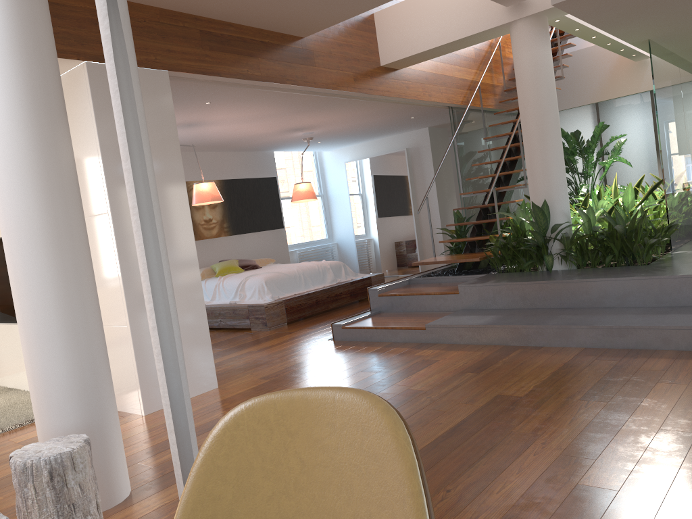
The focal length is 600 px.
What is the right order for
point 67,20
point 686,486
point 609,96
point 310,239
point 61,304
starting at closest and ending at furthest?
point 686,486
point 61,304
point 67,20
point 609,96
point 310,239

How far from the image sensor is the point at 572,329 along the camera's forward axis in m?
4.04

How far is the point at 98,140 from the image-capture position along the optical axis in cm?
376

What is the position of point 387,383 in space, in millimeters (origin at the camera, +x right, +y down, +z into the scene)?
(265, 791, 3822)

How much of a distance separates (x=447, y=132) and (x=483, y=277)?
5.10m

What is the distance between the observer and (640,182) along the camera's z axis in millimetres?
7479

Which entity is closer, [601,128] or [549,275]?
[549,275]

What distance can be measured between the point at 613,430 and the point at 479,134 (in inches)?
233

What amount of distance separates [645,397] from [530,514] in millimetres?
1265

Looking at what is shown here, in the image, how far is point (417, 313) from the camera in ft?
18.0

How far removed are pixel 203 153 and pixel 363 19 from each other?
371 cm

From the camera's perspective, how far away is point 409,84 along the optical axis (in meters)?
6.53

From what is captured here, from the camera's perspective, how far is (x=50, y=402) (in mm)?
2453

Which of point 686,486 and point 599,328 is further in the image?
point 599,328

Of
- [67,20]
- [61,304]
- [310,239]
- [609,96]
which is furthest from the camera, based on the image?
[310,239]

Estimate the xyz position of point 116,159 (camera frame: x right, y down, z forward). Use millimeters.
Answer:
(-1471, -639, 3843)

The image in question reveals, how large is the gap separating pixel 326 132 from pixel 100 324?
251 inches

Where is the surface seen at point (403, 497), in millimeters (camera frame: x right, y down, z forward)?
(100, 414, 1045)

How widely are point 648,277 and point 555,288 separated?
2.22 ft

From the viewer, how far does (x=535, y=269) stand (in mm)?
5731

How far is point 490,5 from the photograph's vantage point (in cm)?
533

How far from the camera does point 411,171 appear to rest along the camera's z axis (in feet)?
32.3

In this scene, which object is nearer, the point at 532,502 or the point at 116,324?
the point at 532,502
